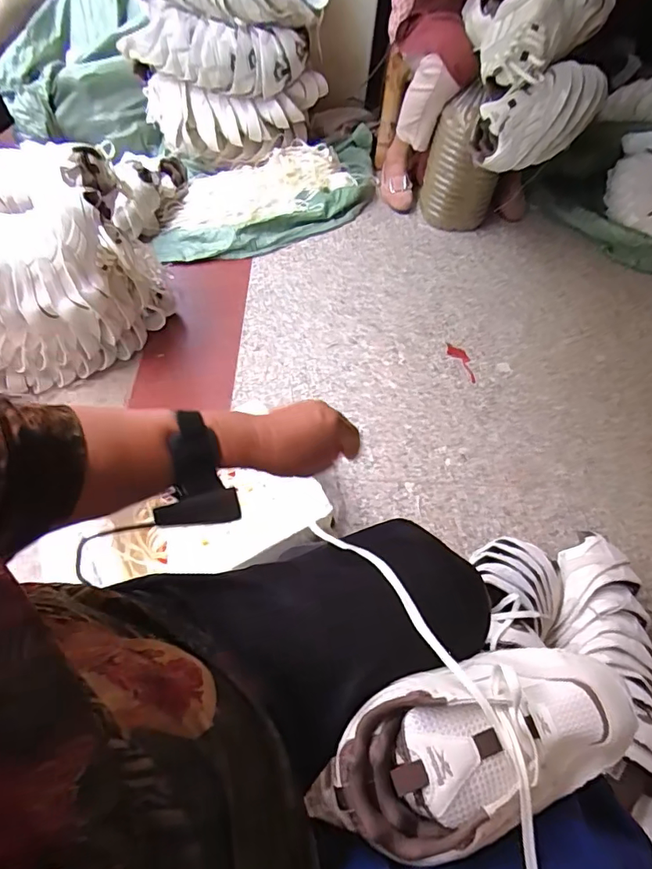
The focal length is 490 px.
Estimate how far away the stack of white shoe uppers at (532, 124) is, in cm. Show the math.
Opposite edges: (473, 153), (607, 82)
True span: about 34.4 cm
Span in the image = sqrt((607 - 473)^2 + (153 - 82)^2) = 152 px
Depth = focal length * true span / span in the image = 490 * 34.4 / 152 = 110.9 cm
